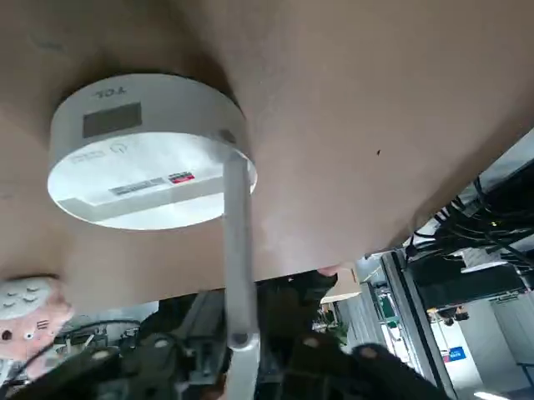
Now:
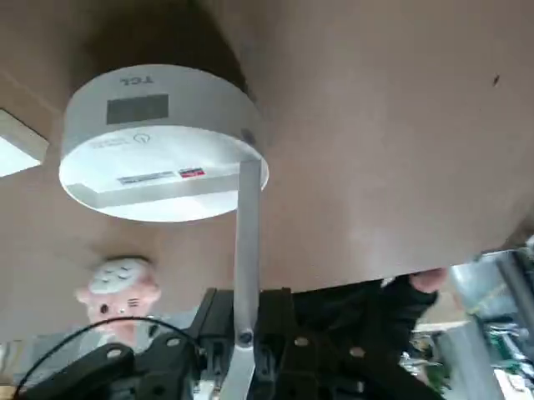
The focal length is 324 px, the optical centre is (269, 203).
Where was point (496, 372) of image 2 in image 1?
[382, 327]
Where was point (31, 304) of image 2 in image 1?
out of view
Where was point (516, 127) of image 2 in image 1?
[396, 175]
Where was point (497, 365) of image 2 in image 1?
[383, 321]
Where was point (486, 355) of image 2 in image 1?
[374, 314]
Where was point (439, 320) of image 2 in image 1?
[339, 293]
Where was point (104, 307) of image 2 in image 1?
[6, 333]
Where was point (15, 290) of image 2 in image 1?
out of view
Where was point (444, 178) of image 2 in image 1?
[342, 206]
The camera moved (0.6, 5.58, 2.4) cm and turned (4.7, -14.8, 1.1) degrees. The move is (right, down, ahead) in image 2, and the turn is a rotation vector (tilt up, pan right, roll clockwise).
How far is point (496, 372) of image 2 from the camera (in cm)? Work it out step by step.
Same point in image 1: (382, 327)
Lens distortion: small
With the camera's turn undone = (382, 327) rotated by (-4.7, 14.8, -1.1) degrees = (498, 376)
Parallax in y = 376 - 372 = 4 px, too small to triangulate
Depth ≈ 406.8 cm
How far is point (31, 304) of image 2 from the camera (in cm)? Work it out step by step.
Same point in image 1: out of view, so can't triangulate
Depth ≈ 53.9 cm
